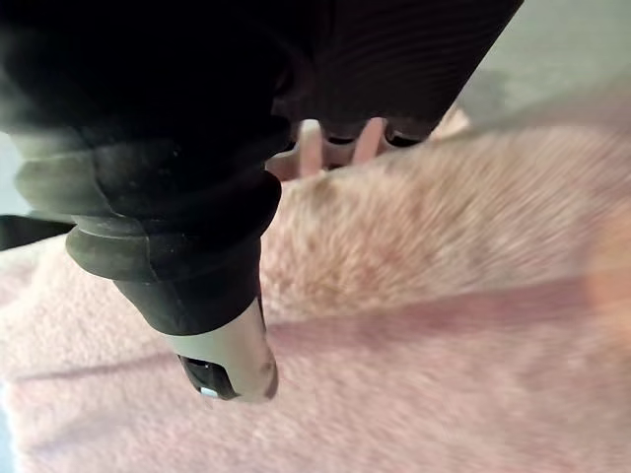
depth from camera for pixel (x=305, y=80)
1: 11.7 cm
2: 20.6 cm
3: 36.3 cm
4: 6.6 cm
4
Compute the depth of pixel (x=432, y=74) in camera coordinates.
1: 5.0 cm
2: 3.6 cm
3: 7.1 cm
3
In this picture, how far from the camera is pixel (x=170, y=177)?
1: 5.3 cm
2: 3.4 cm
1
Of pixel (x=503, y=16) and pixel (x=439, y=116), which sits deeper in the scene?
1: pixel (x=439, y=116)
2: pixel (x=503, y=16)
1
